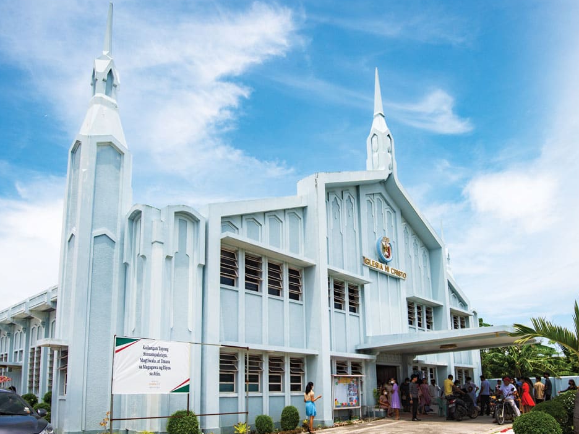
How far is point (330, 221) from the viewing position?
23.8 metres

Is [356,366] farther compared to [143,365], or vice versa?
[356,366]

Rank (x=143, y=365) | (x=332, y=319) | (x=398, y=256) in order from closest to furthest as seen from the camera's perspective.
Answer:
(x=143, y=365)
(x=332, y=319)
(x=398, y=256)

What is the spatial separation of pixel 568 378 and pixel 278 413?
1797 cm

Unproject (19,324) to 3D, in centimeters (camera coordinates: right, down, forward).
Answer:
(-1447, 584, 3174)

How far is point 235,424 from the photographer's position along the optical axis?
17542 mm

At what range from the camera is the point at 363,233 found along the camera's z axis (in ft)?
83.7

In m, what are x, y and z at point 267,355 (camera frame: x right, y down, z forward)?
(-0.73, 4.67, 19.27)

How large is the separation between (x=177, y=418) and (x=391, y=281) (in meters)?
14.5

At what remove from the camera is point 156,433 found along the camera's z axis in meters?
15.7

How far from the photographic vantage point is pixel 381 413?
77.4ft

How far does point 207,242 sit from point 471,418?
13.2 meters

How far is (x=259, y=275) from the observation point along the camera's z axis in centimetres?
1993

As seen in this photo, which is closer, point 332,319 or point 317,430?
point 317,430

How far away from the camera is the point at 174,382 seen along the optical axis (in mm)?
15215

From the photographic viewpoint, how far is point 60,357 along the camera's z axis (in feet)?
62.9

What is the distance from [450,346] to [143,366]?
1563 centimetres

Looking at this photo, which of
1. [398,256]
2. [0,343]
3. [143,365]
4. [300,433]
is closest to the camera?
[143,365]

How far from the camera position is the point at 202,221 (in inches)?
701

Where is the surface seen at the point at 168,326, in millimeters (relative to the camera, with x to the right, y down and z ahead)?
(-3451, 3143, 16619)

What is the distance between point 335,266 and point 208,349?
298 inches

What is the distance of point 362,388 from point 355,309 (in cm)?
334
